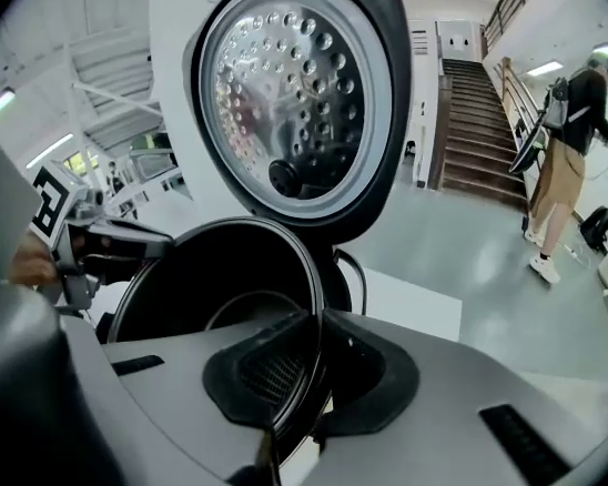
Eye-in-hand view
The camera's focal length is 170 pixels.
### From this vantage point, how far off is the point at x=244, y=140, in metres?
Roughly 0.172 m.

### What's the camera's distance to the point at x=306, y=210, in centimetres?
Roughly 18.2 cm.

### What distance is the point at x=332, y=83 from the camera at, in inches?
Roughly 3.2 in.

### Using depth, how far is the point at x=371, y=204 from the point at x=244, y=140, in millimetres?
Roughly 162 mm.

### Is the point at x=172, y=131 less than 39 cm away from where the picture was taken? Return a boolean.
False

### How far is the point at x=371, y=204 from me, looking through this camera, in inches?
Roughly 4.7 in.

